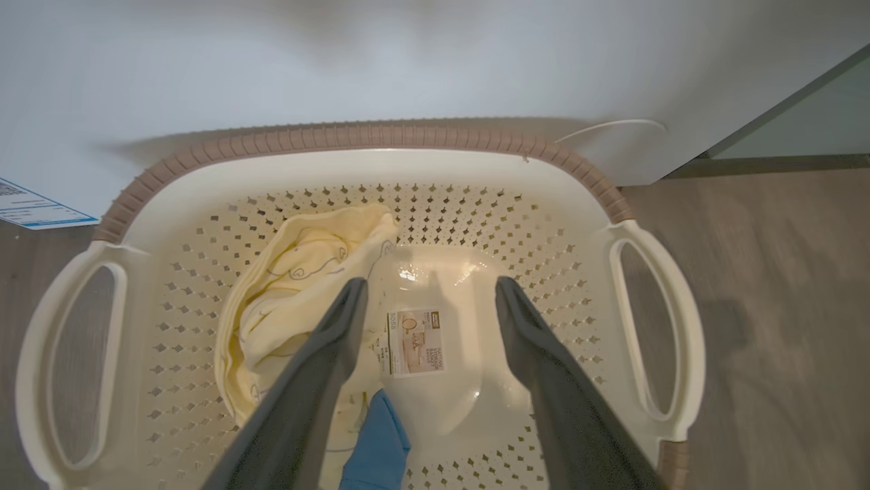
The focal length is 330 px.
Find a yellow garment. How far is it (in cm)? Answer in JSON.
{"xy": [324, 249], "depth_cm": 24.2}
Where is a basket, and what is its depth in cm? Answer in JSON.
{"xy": [493, 196], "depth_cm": 24.0}
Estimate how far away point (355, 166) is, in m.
0.211
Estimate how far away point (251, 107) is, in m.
0.172
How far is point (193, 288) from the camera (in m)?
0.233
